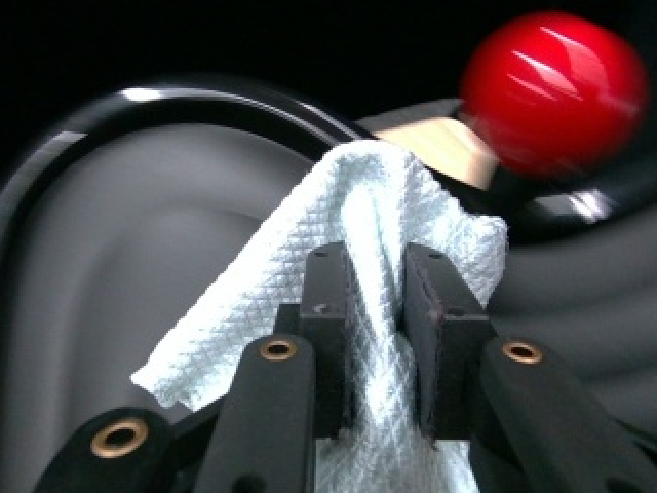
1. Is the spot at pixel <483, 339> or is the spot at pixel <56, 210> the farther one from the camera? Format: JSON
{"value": "spot at pixel <56, 210>"}
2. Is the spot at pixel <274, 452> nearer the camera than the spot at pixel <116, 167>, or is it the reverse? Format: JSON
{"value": "spot at pixel <274, 452>"}
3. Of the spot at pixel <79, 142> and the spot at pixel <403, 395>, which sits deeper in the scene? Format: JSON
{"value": "spot at pixel <79, 142>"}
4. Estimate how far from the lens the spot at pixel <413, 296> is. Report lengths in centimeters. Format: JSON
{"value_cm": 9.2}
